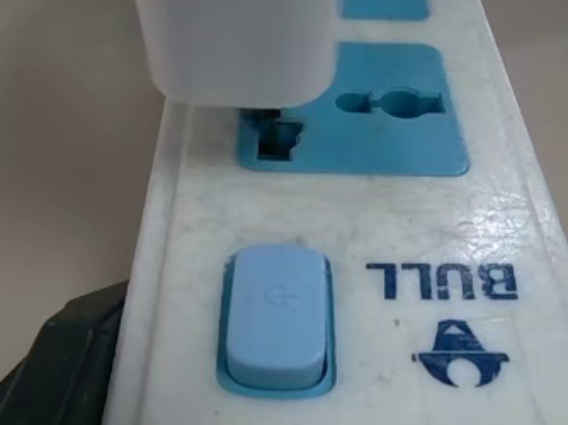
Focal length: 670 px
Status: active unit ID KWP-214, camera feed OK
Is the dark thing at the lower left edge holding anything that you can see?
Nothing that can be seen
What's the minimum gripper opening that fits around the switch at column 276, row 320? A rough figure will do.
1 centimeter
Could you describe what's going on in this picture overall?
A white power strip with blue socket panels and a blue rocker switch fills most of the view, with dark blue branding printed upside down on it. A pale, blocky object covers part of one socket panel near the top. A dark object pokes in at the lower left, against a plain brownish-grey background.
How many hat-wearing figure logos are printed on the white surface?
One
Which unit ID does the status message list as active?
KWP-214
